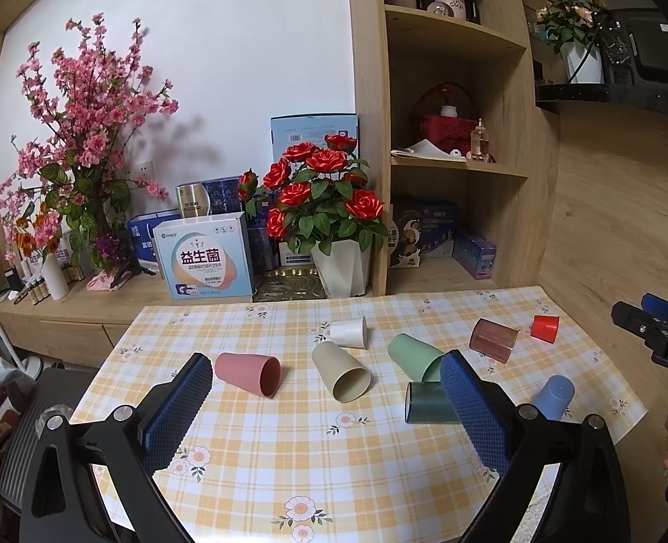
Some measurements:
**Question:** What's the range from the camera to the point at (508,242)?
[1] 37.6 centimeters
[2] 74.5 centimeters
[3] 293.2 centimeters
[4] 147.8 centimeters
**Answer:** 2

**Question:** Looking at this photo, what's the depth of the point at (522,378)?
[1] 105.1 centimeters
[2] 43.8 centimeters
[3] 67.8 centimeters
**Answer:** 2

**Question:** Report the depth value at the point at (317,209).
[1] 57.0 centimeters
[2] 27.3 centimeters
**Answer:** 1

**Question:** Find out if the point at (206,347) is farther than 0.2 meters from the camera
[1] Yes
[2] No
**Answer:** 1

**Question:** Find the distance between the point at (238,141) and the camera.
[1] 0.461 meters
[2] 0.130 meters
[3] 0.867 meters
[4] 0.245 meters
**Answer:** 3

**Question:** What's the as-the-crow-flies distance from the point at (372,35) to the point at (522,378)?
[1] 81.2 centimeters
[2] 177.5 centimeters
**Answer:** 1

